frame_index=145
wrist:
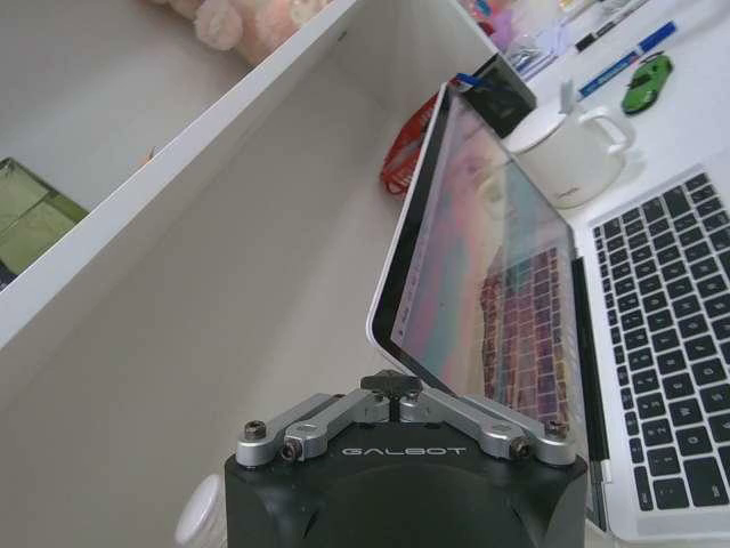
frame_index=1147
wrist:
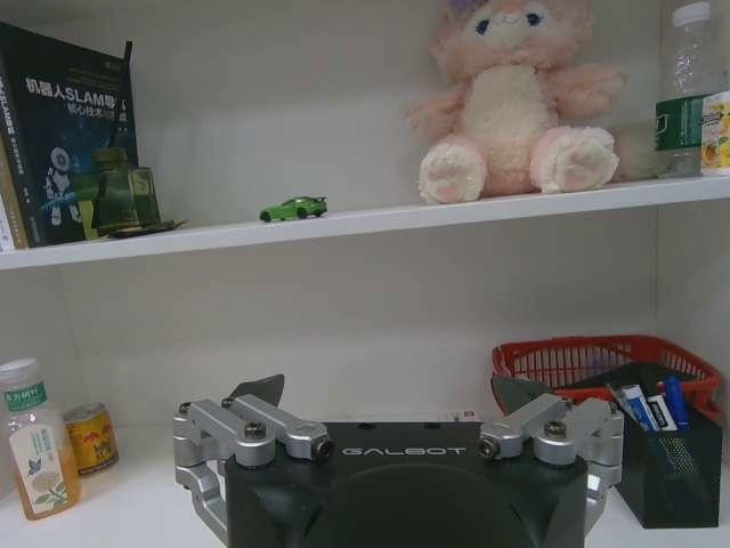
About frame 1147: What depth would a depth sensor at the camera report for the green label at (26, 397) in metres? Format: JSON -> {"value_m": 0.563}
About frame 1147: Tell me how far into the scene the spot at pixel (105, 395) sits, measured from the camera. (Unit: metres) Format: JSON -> {"value_m": 0.804}
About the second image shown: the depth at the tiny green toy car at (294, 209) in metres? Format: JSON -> {"value_m": 0.505}
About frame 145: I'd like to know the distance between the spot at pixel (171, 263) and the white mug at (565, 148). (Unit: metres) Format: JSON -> {"value_m": 0.423}
